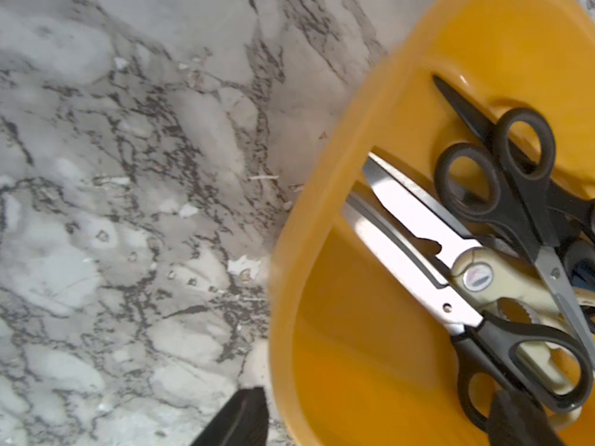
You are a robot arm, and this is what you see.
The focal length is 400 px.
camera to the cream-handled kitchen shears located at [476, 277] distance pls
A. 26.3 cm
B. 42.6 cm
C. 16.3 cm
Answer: C
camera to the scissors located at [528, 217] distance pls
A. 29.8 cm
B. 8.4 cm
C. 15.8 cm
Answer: C
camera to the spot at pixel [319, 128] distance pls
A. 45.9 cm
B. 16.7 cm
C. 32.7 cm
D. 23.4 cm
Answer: B
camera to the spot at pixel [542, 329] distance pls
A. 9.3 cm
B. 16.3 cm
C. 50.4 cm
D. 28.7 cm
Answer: B
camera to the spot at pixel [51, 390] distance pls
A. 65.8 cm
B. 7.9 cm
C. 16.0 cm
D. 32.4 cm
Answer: C
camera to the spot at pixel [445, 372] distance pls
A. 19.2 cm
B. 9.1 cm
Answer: A
